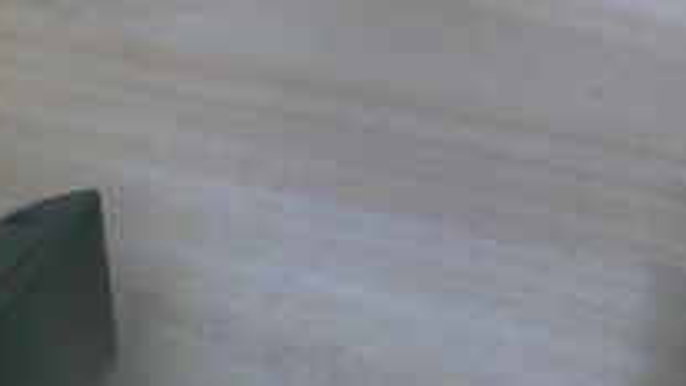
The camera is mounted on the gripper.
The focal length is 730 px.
- depth at the point at <627, 324> (m): 0.115
- depth gap the point at <321, 41> vs the point at <664, 357> (m): 0.022
- the point at <614, 331> distance to camera (m): 0.115
